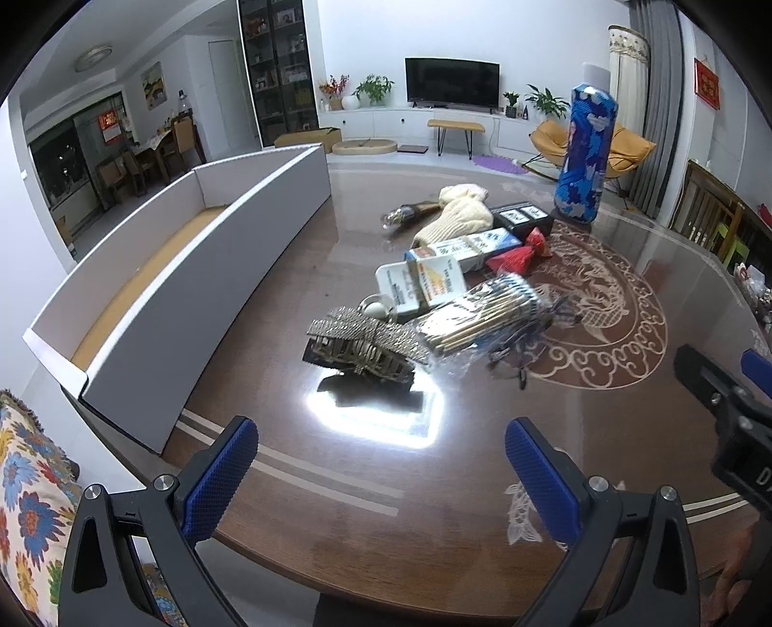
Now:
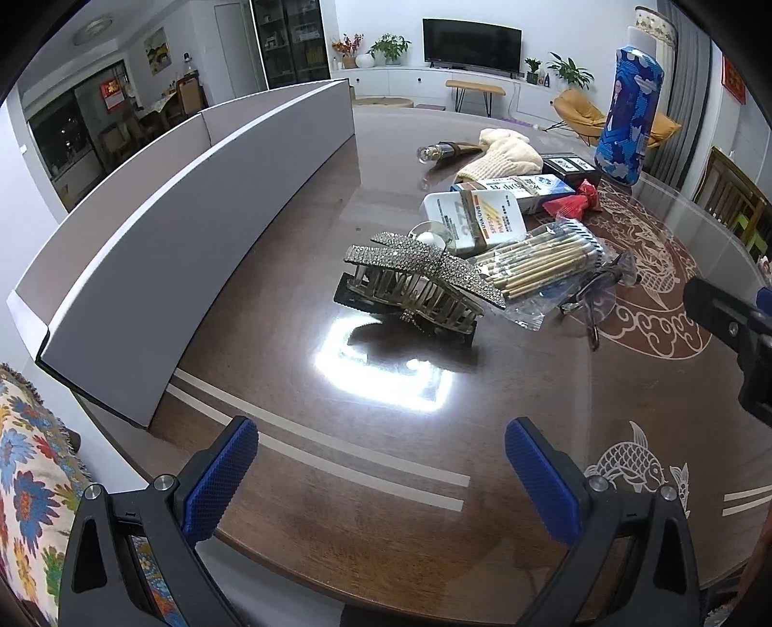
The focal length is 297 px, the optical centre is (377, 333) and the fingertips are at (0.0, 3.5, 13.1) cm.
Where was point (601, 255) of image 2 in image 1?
[536, 303]
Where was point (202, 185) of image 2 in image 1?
[200, 264]
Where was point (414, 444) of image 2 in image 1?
[361, 466]
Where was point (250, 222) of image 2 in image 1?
[239, 289]
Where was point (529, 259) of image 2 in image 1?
[464, 316]
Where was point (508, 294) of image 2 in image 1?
[443, 348]
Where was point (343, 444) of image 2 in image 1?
[310, 466]
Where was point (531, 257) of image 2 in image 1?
[467, 314]
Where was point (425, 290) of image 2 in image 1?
[368, 351]
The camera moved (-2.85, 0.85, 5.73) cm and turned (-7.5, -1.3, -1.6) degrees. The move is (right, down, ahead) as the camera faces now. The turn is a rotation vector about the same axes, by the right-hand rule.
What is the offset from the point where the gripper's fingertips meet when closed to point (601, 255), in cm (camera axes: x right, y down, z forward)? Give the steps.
Match in image 1: (536, 303)
Lens distortion: too large to triangulate
Depth by eye ≈ 19.0 cm
Right of the camera ≈ 18.8 cm
Down from the camera ≈ -6.6 cm
From the fingertips = (right, down, depth) - fingertips = (18.8, -6.6, 19.0) - (0.0, 3.5, 13.1) = (18.8, -10.1, 5.9) cm
If I closed now, would that point be between the fingertips? no
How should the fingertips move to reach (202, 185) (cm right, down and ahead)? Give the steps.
Match in image 1: (200, 264)
Lens distortion: too large to triangulate
Depth by eye ≈ 17.1 cm
Right of the camera ≈ -12.9 cm
Down from the camera ≈ -10.9 cm
From the fingertips = (right, down, depth) - fingertips = (-12.9, -10.9, 17.1) - (0.0, 3.5, 13.1) = (-12.9, -14.4, 4.0) cm
If I closed now, would that point be between the fingertips? no
